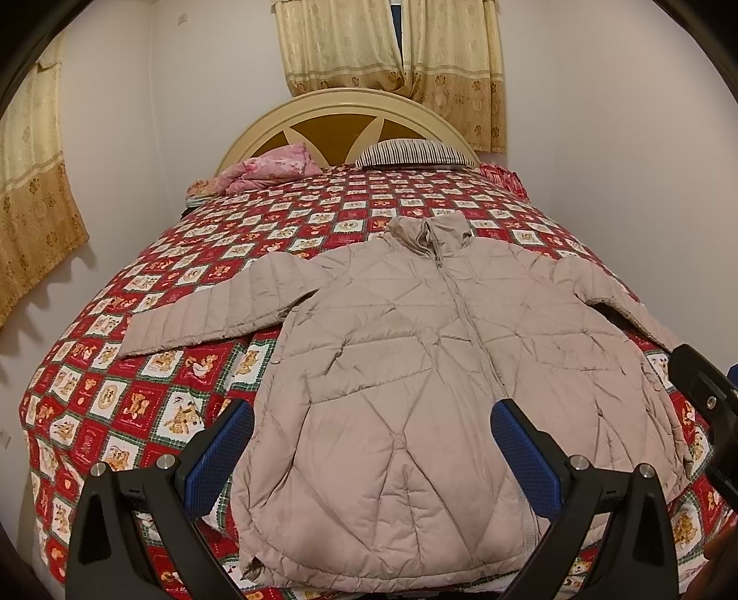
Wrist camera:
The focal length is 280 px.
Prompt: how far between point [237, 108] and point [403, 356]
(Unit: cm)
Response: ~198.8 cm.

Prompt: Checking: how far is point [272, 317] from my camera right now, in cm?
Response: ~41.4 cm.

Prompt: What is the distance between the camera and point [403, 356], in cm?
Response: ~30.8 cm.

Prompt: Where along the depth axis is point [500, 163], counting from the camera, in cm?
Response: ~163.8 cm.

Prompt: Which is further into the scene, point [237, 108] or point [285, 383]?
Response: Point [237, 108].

Prompt: Could you tell me how far apart point [222, 335] and point [285, 383] really are, in cm?
Response: ~19.0 cm.

